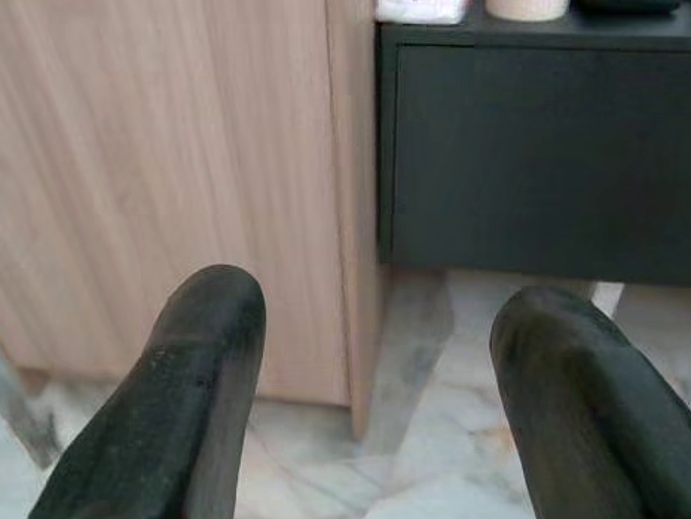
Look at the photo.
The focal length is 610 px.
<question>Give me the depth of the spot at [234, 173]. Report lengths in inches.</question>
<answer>That's 24.8 in.</answer>
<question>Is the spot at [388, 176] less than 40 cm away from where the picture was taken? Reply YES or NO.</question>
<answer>NO</answer>
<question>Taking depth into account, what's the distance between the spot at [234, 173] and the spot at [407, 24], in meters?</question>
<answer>Roughly 0.254 m.</answer>
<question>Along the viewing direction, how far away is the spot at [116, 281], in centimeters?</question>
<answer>The depth is 77.0 cm.</answer>
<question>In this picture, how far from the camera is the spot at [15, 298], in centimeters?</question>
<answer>It's about 82.8 cm away.</answer>
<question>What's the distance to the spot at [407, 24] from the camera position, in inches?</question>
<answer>26.5 in or so.</answer>
